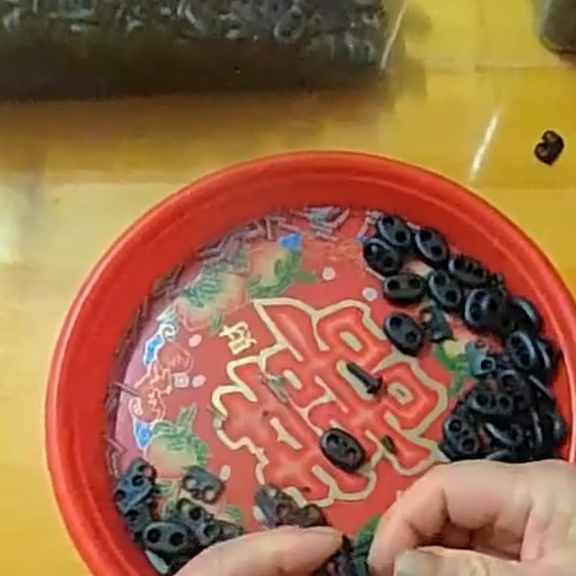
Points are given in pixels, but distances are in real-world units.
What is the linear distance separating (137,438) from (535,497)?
189 millimetres

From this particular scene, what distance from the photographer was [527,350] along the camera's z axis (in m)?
0.35

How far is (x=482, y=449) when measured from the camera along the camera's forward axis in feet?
1.12

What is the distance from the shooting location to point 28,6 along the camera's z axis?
37.7 cm

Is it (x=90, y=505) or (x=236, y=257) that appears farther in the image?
(x=236, y=257)

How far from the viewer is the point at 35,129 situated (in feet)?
1.53

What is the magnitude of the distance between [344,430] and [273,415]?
34 mm

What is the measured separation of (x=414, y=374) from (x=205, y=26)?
0.630ft

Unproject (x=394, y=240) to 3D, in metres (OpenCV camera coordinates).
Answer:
(0.053, -0.023, 0.384)

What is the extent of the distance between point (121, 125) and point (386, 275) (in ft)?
0.68

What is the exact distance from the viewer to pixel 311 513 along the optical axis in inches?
13.43

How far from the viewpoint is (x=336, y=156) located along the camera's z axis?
37.8 centimetres

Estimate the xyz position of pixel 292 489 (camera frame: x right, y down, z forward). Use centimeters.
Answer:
(0.2, 9.1, 34.5)

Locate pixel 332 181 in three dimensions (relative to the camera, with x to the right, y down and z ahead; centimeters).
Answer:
(2.2, -5.1, 38.1)

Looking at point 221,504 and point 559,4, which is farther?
point 559,4

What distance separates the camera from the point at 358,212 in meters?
0.40

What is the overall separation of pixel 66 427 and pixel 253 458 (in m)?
0.08

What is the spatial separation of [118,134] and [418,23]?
0.19 meters

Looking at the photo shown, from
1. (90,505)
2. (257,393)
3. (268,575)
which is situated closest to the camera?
(268,575)

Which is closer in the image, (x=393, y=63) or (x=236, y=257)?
(x=236, y=257)

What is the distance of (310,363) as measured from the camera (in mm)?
370

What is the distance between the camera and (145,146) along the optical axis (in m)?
0.50

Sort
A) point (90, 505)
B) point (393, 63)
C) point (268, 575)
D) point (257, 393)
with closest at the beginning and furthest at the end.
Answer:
1. point (268, 575)
2. point (90, 505)
3. point (257, 393)
4. point (393, 63)
